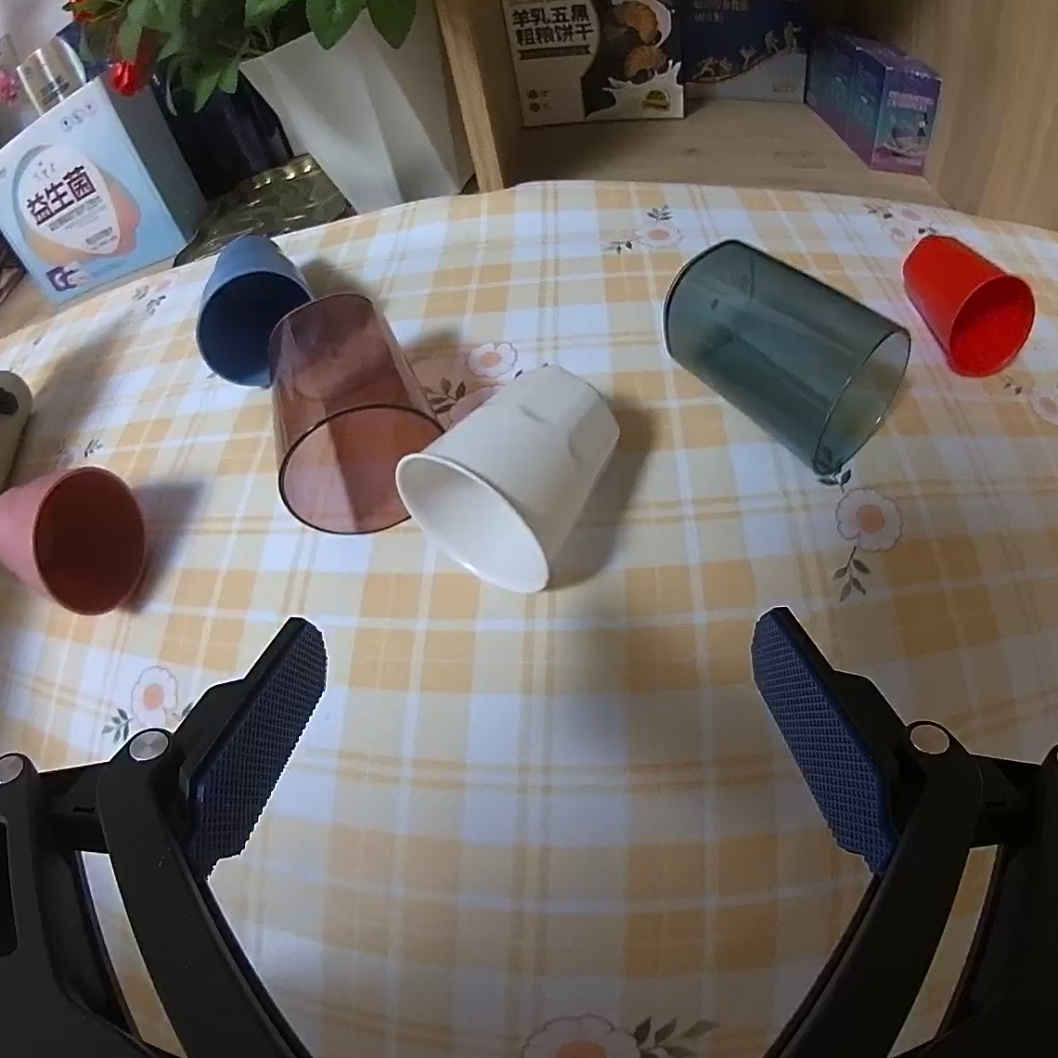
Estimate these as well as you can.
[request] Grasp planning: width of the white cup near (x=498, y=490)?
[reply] About 52 mm across.
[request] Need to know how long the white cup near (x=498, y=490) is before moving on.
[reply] Somewhere around 82 mm.
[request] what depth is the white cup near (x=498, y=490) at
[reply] Roughly 169 mm from the viewpoint.
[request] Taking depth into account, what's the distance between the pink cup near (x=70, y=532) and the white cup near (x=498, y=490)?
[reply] About 227 mm.
